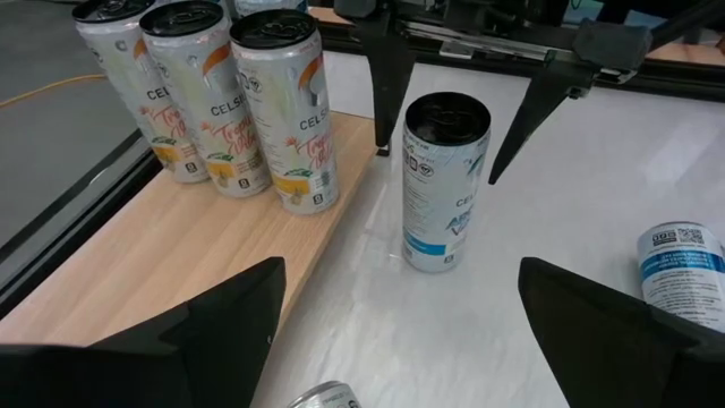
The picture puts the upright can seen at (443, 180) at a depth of 24.0 cm.
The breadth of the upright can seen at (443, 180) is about 5.2 cm.
